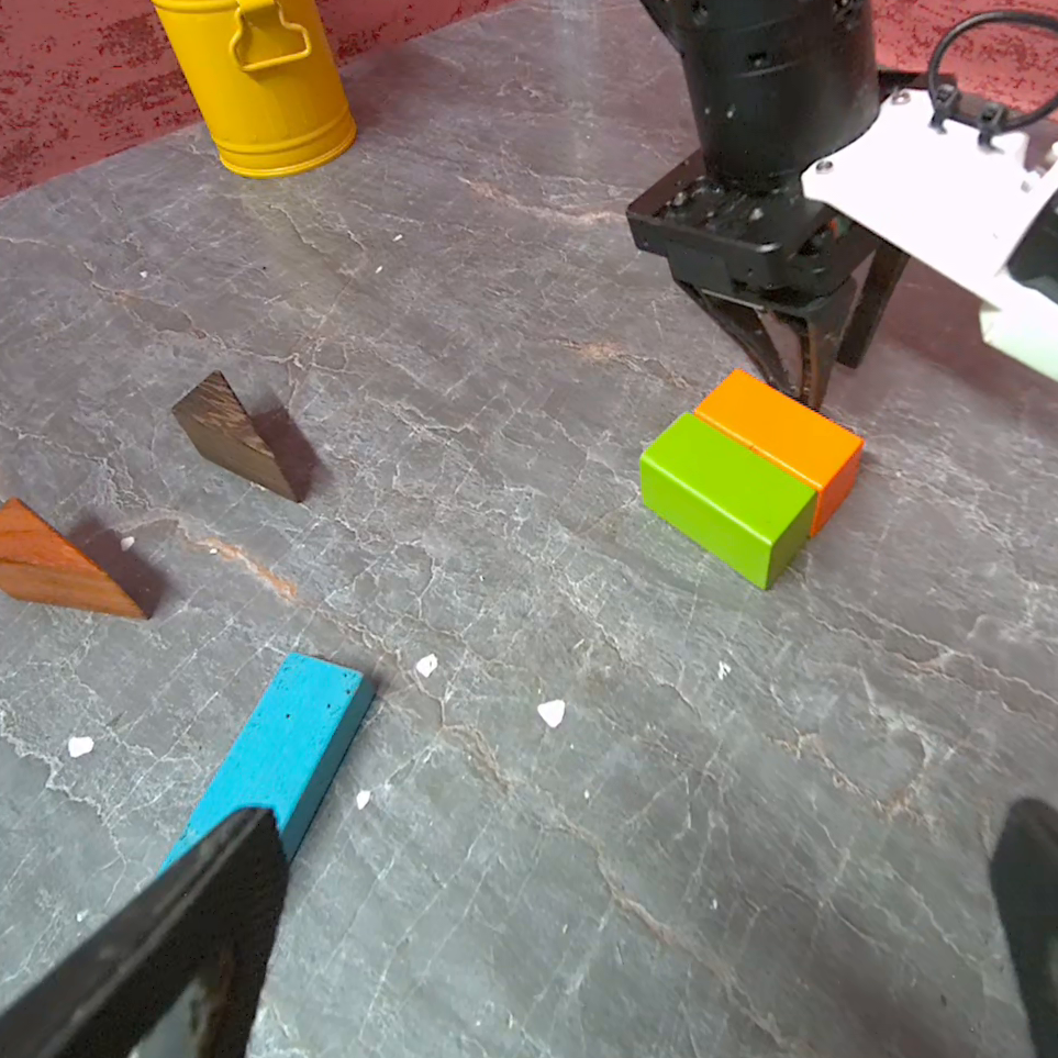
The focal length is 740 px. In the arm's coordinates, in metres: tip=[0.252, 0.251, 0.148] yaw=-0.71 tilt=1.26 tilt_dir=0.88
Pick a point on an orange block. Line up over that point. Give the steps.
Orange block: pixel (782, 429)
Spot straight below the gripper: (667, 1051)
Gap right in the picture ≈ 0.051 m
Gap up in the picture ≈ 0.171 m
Picture right, in the arm's axes = (cos(yaw), sin(yaw)) = (cos(-0.71), sin(-0.71)) = (0.758, -0.652)
Picture up, in the arm's axes = (-sin(yaw), cos(yaw)) = (0.652, 0.758)
Move = gap right * picture right + gap up * picture up = 0.051 * (0.758, -0.652) + 0.171 * (0.652, 0.758) = (0.150, 0.096) m
New position = tip + move = (0.252, 0.251) + (0.150, 0.096) = (0.402, 0.347) m
Length of the move = sqrt(0.150^2 + 0.096^2) = 0.178 m
Lined up before the move (within 0.02 m)? 0.178 >= 0.02, so no
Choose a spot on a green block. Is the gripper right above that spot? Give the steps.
Green block: pixel (716, 488)
Spot straight below the gripper: (667, 1051)
Gap right in the picture ≈ 0.023 m
Gap up in the picture ≈ 0.146 m
Picture right, in the arm's axes = (cos(yaw), sin(yaw)) = (cos(-0.71), sin(-0.71)) = (0.758, -0.652)
Picture up, in the arm's axes = (-sin(yaw), cos(yaw)) = (0.652, 0.758)
Move = gap right * picture right + gap up * picture up = 0.023 * (0.758, -0.652) + 0.146 * (0.652, 0.758) = (0.113, 0.096) m
New position = tip + move = (0.252, 0.251) + (0.113, 0.096) = (0.365, 0.347) m
Length of the move = sqrt(0.113^2 + 0.096^2) = 0.148 m
Lined up (within 0.02 m)? 0.148 >= 0.02, so no
